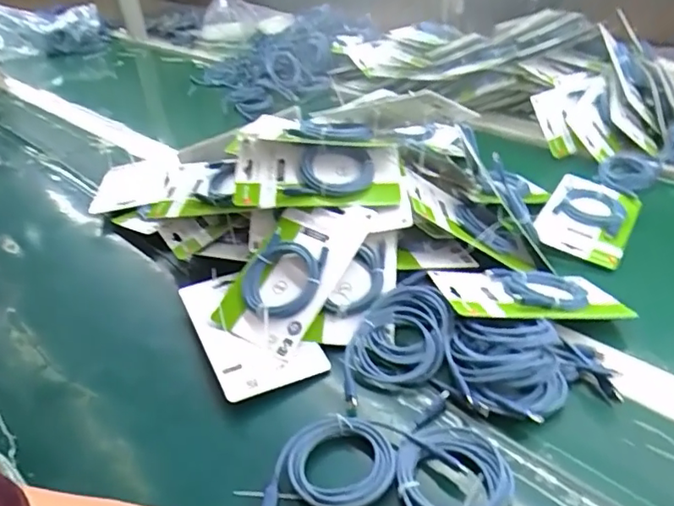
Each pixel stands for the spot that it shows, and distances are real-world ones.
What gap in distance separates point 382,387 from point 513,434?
11.7 centimetres

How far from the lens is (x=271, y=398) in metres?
0.506

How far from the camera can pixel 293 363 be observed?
1.742 feet

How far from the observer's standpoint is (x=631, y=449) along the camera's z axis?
1.459ft

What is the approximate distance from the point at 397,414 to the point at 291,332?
0.417 ft

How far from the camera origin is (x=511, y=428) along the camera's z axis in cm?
47.1

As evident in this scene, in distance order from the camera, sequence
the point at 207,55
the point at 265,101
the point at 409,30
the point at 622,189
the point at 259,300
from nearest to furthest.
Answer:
1. the point at 259,300
2. the point at 622,189
3. the point at 409,30
4. the point at 265,101
5. the point at 207,55

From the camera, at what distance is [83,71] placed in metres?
1.627

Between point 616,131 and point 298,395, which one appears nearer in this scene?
point 298,395

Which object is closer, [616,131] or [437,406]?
[437,406]

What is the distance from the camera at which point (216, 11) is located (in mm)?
1576

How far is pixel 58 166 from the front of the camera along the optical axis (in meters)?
0.972

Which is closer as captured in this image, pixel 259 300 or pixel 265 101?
pixel 259 300

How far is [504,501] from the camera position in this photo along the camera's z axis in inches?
15.65

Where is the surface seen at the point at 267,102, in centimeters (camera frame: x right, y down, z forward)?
(-15.6, -33.7, 126.6)

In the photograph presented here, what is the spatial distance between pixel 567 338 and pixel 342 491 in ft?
0.851

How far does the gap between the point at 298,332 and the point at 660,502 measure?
1.045ft

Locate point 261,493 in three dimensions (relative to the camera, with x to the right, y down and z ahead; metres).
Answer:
(-0.057, 0.182, 0.427)

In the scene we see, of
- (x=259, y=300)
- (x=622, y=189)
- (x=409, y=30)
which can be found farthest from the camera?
(x=409, y=30)

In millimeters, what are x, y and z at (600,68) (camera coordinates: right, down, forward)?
(429, -301, 925)

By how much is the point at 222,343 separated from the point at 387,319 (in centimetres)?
16.2

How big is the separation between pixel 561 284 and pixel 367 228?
0.211 metres

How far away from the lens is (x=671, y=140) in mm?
845
